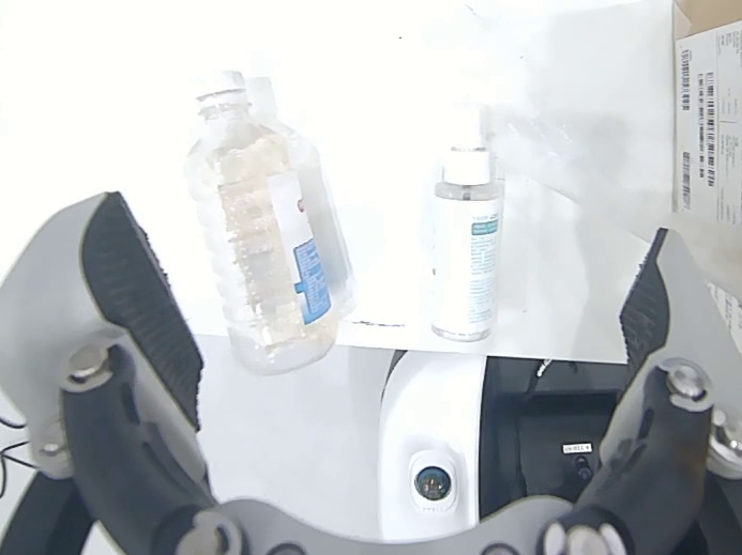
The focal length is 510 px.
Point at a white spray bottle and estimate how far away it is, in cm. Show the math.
Location: (465, 249)
Opposite edges: (457, 341), (474, 123)
Size in pixels = sqrt((474 - 457)^2 + (341 - 123)^2) = 219 px
Real size ≈ 13.0 cm
Depth = focal length * real size / size in pixels = 510 * 13.0 / 219 = 30.3 cm
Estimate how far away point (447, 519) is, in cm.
68.0
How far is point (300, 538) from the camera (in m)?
0.060
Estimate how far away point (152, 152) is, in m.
0.350
